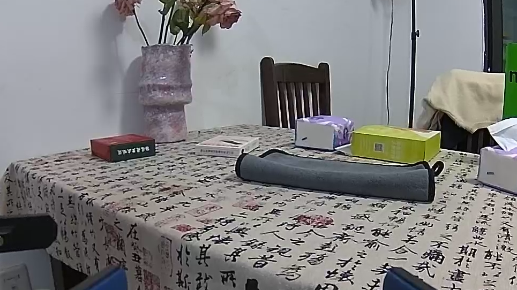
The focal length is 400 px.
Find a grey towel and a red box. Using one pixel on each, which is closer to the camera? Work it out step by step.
Grey towel: pixel (411, 183), depth ≈ 50.7 cm
Red box: pixel (114, 149), depth ≈ 72.7 cm
Depths: 50.7 < 72.7
Closer: grey towel
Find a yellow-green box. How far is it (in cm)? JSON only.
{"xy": [376, 142], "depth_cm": 77.9}
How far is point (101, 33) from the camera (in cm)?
87.1
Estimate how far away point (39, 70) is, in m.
0.77
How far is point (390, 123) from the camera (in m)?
2.07
